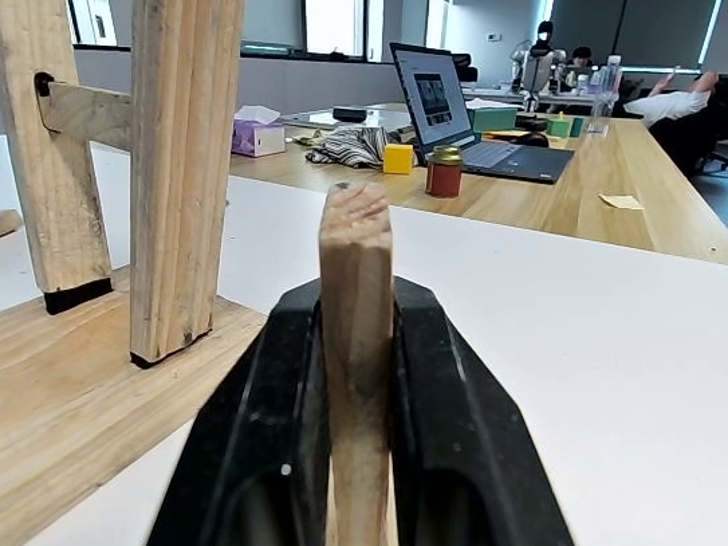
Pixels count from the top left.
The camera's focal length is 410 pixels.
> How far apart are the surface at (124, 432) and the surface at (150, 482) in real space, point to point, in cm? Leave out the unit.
3.0
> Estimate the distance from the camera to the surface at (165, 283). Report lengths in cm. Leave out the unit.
19.0
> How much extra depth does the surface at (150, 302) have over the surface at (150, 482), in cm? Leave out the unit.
3.7
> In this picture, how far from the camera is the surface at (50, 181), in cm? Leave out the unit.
22.2
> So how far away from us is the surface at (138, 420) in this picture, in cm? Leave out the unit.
17.6
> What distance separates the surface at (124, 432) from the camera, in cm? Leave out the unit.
17.0
